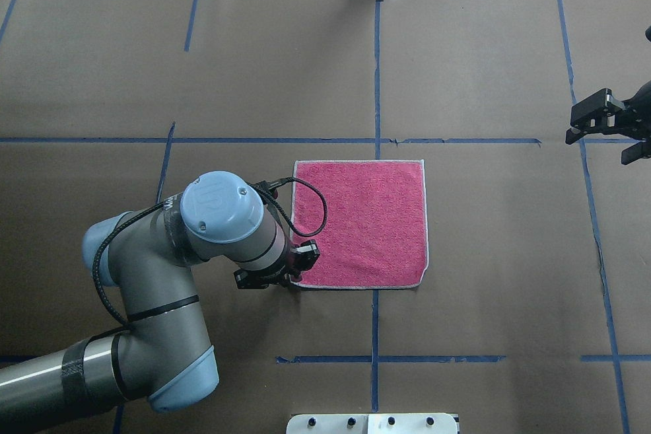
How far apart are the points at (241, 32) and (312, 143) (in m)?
0.309
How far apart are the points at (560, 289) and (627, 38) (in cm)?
57.3
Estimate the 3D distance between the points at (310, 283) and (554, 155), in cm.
51.8
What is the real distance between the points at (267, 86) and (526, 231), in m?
0.581
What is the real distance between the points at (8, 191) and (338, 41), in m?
0.687
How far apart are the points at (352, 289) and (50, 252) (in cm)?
53.8
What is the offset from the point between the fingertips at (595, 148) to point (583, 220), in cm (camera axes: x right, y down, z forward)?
6.1, 11.2, 18.5
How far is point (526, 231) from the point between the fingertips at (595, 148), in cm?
22.5
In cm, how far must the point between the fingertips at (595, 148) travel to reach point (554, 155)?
23.5
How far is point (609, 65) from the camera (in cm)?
97.0
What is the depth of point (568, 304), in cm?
79.0
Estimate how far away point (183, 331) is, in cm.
49.6
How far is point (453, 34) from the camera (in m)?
0.987
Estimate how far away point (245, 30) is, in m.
0.987
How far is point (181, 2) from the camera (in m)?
1.016
